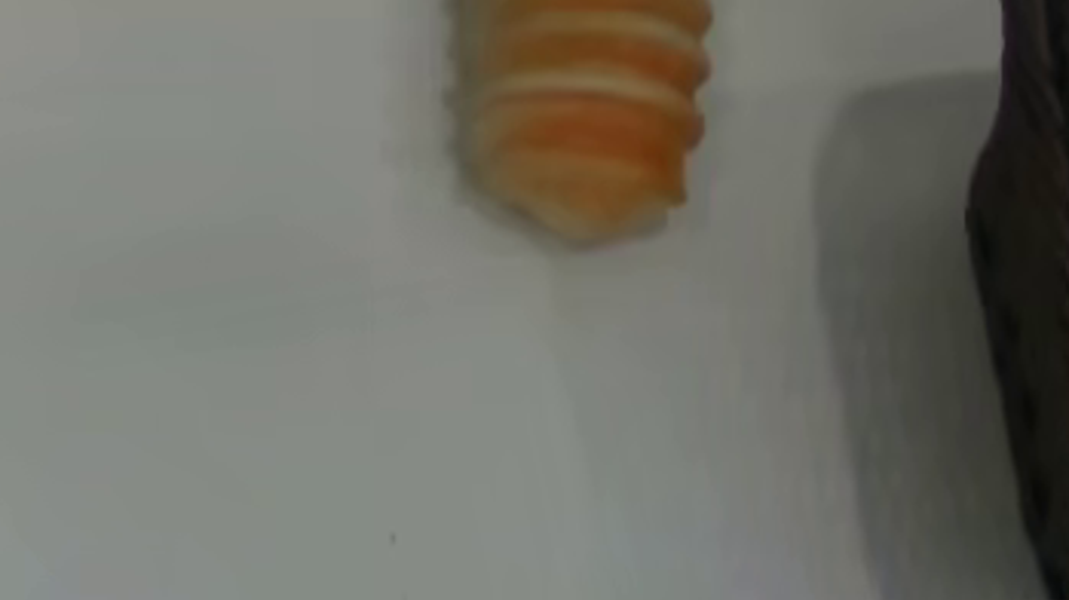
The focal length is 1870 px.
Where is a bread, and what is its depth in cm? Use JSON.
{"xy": [586, 13], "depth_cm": 47.0}
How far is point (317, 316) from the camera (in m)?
0.489
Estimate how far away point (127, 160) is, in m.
0.499
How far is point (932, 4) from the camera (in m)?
0.522
